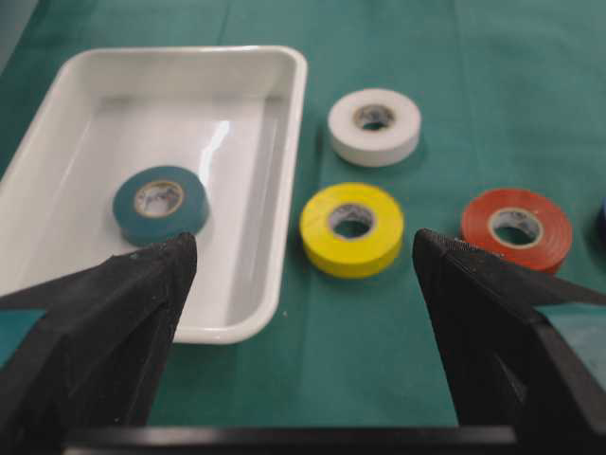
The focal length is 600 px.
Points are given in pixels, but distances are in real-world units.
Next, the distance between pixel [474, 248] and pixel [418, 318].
around 10.6 in

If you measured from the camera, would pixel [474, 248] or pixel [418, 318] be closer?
pixel [474, 248]

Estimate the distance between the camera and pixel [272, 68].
around 21.4 in

